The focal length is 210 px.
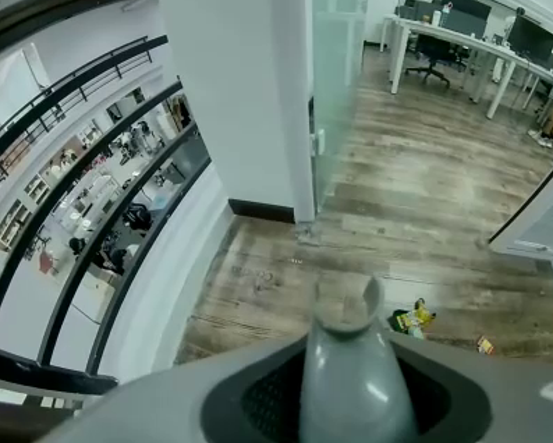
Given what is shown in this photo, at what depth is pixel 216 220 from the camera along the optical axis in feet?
3.202

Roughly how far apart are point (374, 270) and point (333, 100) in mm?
740

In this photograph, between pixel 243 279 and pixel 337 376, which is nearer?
pixel 337 376

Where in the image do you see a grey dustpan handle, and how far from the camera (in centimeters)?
(351,372), 6.6 centimeters

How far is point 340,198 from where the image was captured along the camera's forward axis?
41.45 inches

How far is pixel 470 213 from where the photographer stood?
838 mm

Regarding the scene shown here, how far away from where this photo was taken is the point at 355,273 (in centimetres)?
79.0

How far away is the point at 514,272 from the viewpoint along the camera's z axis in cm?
58.2

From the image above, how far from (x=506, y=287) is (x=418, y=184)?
2.417 ft

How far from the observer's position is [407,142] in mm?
1296

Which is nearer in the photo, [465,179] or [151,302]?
[151,302]

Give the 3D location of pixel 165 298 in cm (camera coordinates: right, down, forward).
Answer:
(-44.2, 28.8, 78.2)

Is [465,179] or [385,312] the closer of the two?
[385,312]

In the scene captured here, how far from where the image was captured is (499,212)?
0.796m

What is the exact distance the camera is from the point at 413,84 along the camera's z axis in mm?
2163

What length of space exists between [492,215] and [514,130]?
1.916 metres

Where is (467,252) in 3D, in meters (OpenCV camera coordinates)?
(0.880, 0.143, 0.715)

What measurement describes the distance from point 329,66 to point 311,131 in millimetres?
258
